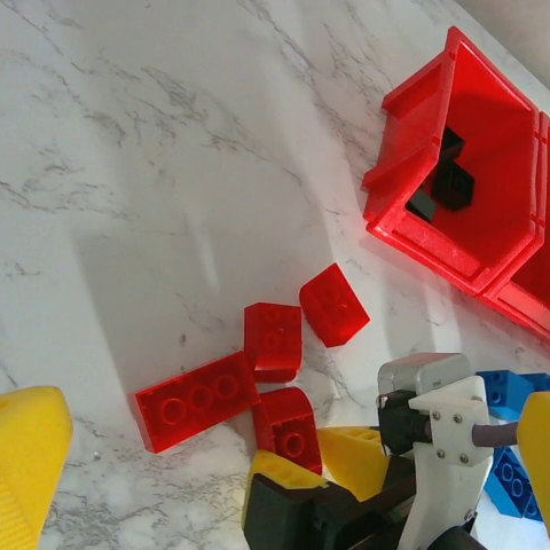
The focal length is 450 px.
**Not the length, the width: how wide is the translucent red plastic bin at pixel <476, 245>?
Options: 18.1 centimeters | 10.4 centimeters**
18.1 centimeters

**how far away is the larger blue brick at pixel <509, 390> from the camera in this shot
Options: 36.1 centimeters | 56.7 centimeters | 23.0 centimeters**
36.1 centimeters

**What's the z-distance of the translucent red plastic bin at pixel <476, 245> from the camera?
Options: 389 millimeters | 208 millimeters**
389 millimeters

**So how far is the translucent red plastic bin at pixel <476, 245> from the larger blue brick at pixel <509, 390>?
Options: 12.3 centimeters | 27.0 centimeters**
12.3 centimeters

